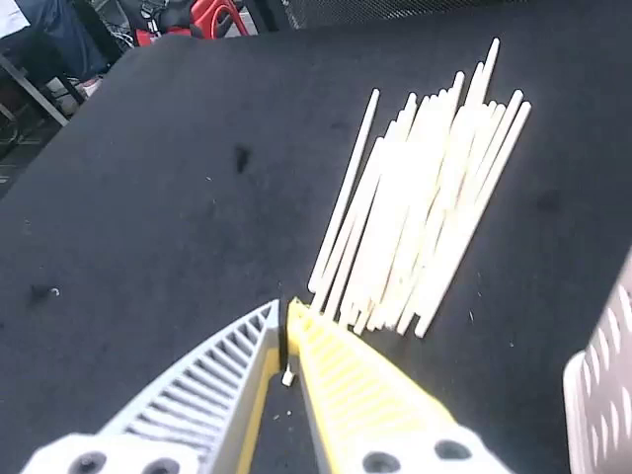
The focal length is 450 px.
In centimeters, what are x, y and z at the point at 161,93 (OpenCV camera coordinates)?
(-14.4, -13.8, 45.1)

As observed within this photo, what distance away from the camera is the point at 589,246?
24.8cm

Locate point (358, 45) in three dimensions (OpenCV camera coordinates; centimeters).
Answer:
(4.8, -16.7, 40.5)

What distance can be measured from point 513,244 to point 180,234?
0.226 metres

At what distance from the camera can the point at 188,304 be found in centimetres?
29.7

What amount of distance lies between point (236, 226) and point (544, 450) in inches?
8.80

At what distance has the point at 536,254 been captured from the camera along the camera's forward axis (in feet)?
0.830

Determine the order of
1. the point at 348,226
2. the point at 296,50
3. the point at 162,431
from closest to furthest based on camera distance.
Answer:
the point at 162,431 → the point at 348,226 → the point at 296,50

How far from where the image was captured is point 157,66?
48.0 cm

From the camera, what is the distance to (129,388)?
276mm

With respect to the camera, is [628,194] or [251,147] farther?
[251,147]

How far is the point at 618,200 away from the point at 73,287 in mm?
365

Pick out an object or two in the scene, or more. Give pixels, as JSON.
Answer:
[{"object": "basket", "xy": [607, 396]}]

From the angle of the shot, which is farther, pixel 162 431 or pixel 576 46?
pixel 576 46

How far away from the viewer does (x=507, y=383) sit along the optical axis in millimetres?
221

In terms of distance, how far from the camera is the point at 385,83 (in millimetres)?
367

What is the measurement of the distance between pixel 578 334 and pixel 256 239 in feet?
0.644

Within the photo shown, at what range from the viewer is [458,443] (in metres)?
0.074
